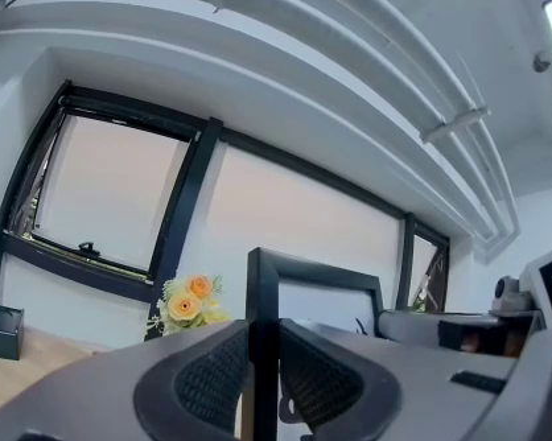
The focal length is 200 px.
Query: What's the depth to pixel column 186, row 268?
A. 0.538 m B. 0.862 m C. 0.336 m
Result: B
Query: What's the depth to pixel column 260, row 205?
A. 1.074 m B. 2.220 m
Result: A
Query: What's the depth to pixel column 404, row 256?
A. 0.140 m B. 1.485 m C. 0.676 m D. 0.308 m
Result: B
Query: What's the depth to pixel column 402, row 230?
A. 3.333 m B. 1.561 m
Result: B
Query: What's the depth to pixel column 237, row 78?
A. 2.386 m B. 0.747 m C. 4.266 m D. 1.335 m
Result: B
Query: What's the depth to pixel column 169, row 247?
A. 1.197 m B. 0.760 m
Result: B
